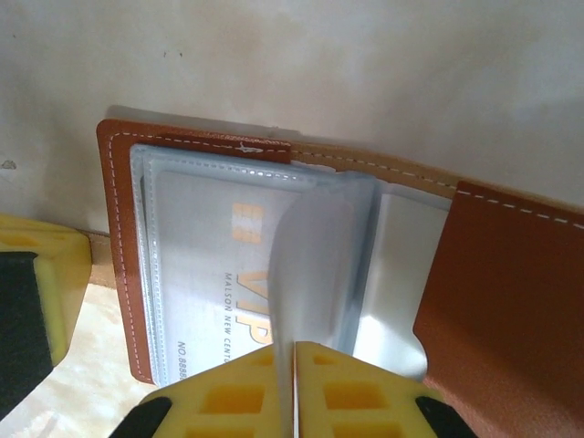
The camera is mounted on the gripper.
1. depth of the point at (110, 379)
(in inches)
around 6.2 in
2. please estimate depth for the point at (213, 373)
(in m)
around 0.072 m
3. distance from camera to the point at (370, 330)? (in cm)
around 10.7 cm
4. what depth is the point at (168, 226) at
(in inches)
around 4.1 in
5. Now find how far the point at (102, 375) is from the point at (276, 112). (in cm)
around 13.9 cm
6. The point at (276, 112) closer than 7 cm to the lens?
nope
